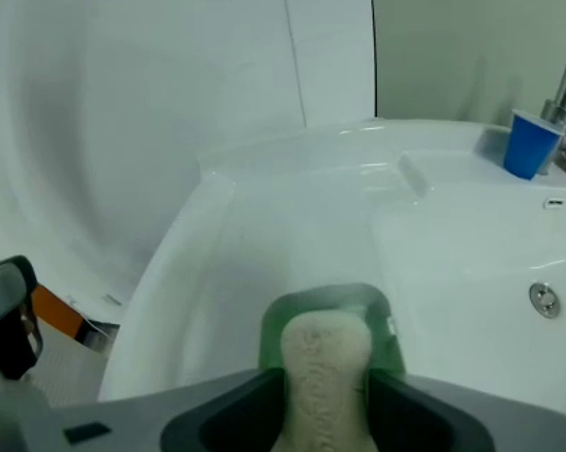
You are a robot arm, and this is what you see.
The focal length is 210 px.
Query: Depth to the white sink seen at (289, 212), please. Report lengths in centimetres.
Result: around 22.1 cm
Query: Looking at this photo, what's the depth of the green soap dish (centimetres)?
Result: around 11.5 cm
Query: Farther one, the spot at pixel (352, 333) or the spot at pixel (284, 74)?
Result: the spot at pixel (284, 74)
